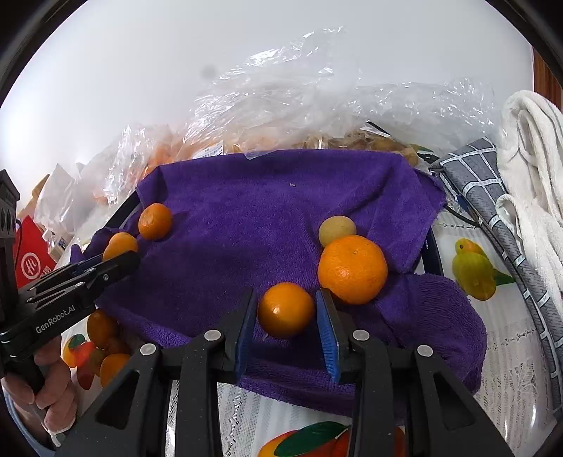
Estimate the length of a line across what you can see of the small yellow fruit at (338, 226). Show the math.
Real size ≈ 2.7 cm
Endpoints: (318, 235), (353, 221)
Size in the image = √((353 − 318)² + (235 − 221)²) = 38 px
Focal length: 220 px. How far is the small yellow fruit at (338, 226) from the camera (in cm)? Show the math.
Distance from the camera = focal length × real size ÷ size in the image = 220 × 2.7 ÷ 38 = 15.6 cm
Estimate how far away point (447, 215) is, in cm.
17.4
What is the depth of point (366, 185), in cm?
18.7
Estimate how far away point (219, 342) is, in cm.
7.3
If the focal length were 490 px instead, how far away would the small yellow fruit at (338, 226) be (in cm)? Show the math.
Distance from the camera = focal length × real size ÷ size in the image = 490 × 2.7 ÷ 38 = 34.8 cm
